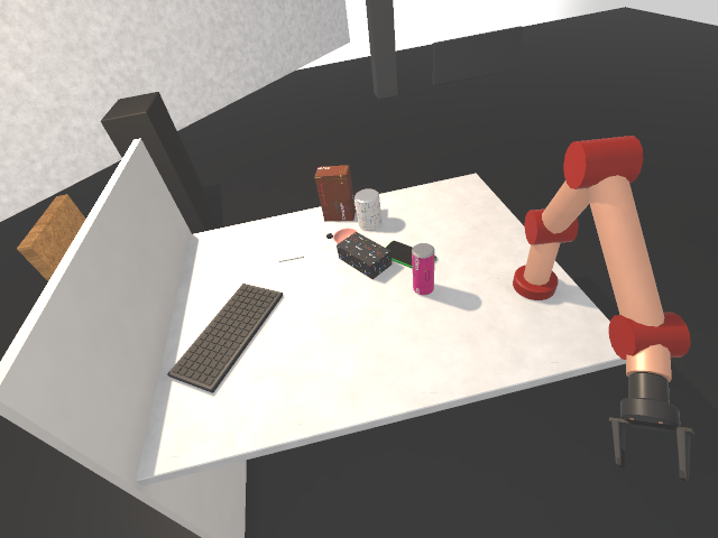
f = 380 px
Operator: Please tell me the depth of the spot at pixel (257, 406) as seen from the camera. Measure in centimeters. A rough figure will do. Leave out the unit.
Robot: 79
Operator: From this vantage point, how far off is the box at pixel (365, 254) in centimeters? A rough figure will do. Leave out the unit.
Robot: 102
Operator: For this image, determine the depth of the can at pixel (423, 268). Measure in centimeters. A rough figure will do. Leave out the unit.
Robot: 89
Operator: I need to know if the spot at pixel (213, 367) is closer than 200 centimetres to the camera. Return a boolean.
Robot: true
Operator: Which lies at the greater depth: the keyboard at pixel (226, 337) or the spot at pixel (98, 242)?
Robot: keyboard at pixel (226, 337)
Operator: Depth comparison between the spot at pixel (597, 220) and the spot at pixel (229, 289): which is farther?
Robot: spot at pixel (229, 289)
